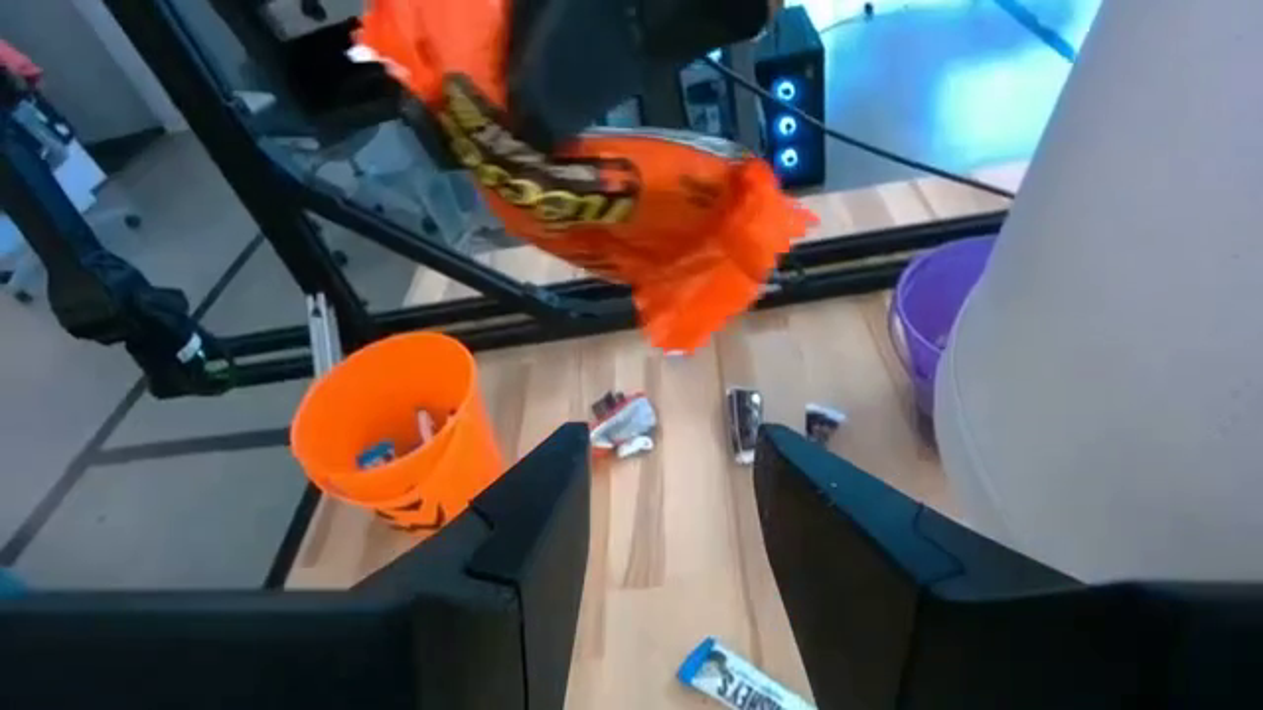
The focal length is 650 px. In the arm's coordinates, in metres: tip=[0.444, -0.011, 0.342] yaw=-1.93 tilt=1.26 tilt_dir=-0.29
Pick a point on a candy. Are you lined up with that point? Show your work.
Candy: pixel (594, 180)
Going straight down, the gripper lands: below the image
Error right in the image ~ -0.005 m
Error up in the image ~ 0.014 m
Image right, in the arm's axes = (cos(yaw), sin(yaw)) = (cos(-1.93), sin(-1.93)) = (-0.352, -0.936)
Image up, in the arm's axes = (-sin(yaw), cos(yaw)) = (0.936, -0.352)
Move = error right * image right + error up * image up = -0.005 * (-0.352, -0.936) + 0.014 * (0.936, -0.352) = (0.015, 0.000) m
New position = tip + move = (0.444, -0.011) + (0.015, 0.000) = (0.459, -0.011) m
Length of the move = sqrt(0.015**2 + 0.000**2) = 0.015 m
Lined up (within 0.02 m)? 0.015 < 0.02, so yes
